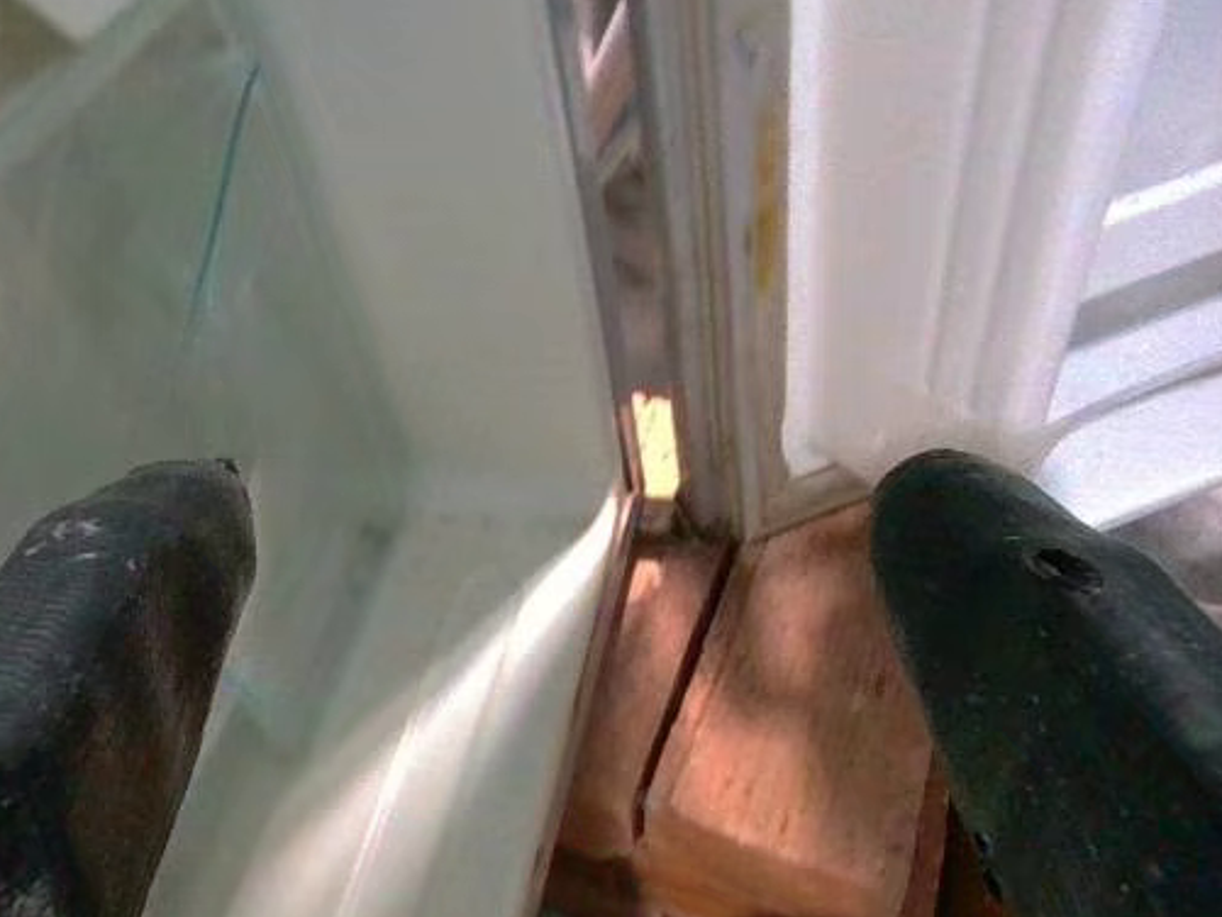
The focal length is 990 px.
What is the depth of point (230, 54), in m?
0.26
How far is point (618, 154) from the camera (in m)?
0.29
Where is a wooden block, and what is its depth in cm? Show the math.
Pixel: (676, 579)
Opposite edges: (587, 855), (686, 541)
Span in the image = sqrt((686 - 587)^2 + (855 - 541)^2) = 329 px
Real span ≈ 13.8 cm
Depth = focal length * real span / span in the image = 990 * 13.8 / 329 = 41.5 cm
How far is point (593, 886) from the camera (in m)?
0.45
